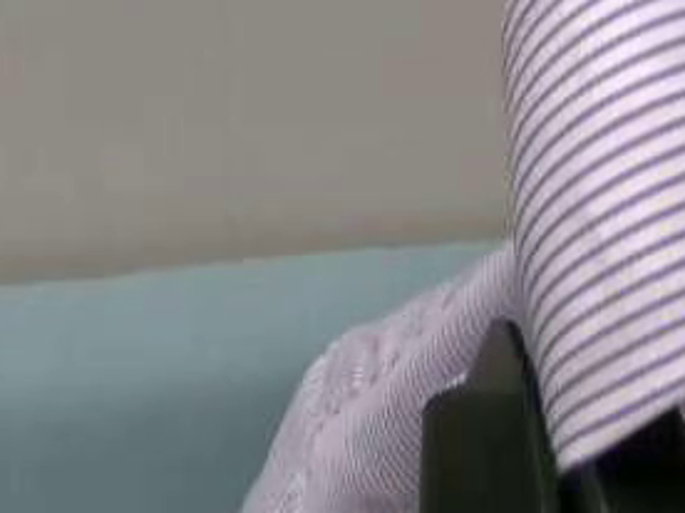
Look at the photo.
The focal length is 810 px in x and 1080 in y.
Q1. I want to know how far the point at column 256, row 21 is from the camera.
A1. Its depth is about 64 cm.

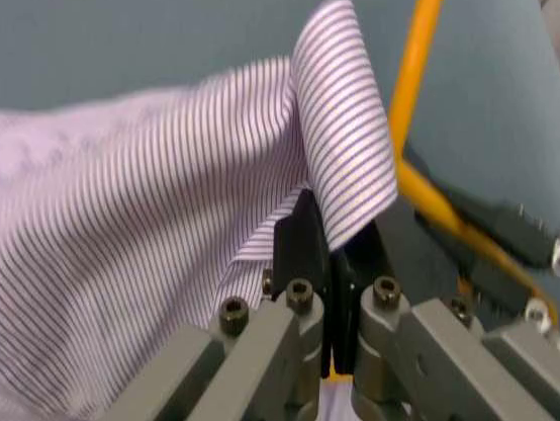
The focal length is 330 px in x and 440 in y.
Q2. I want to know how far the point at column 58, row 97 is from the camera.
A2. Its depth is about 52 cm.

